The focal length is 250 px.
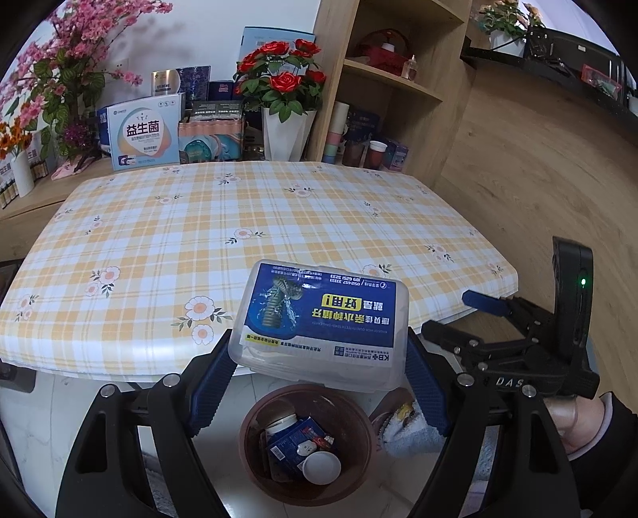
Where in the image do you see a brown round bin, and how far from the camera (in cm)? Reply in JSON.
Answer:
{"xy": [307, 442], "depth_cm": 48.2}

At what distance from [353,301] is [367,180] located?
68.0cm

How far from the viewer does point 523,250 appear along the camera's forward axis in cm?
57.6

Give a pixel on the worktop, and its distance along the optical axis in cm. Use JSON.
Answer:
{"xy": [247, 223], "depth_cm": 42.7}

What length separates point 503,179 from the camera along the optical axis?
61.5 cm

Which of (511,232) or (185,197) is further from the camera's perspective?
(511,232)

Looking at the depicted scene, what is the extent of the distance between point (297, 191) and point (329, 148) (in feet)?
0.99

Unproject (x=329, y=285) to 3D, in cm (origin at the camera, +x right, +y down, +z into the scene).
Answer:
(0.5, 0.9, 11.0)

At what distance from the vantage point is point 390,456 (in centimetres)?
45.8

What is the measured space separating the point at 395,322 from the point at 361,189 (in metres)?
0.59

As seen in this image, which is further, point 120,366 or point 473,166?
point 473,166

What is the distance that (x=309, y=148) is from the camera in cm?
77.1

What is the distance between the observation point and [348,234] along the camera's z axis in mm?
462

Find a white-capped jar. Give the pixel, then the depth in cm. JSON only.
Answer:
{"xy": [281, 423], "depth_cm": 50.8}

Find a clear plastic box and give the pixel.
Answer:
(321,323)

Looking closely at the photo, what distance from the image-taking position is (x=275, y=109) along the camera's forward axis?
549 mm

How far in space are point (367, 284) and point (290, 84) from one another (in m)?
0.61

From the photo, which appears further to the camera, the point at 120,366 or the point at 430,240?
the point at 430,240

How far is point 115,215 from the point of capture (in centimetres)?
37.3

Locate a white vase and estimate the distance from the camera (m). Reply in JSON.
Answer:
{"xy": [285, 134], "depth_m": 0.664}

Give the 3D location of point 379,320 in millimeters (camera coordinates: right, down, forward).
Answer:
(27, 24, 102)

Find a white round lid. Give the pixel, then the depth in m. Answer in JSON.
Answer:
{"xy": [321, 467], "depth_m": 0.405}

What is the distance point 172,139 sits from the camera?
23.77 inches
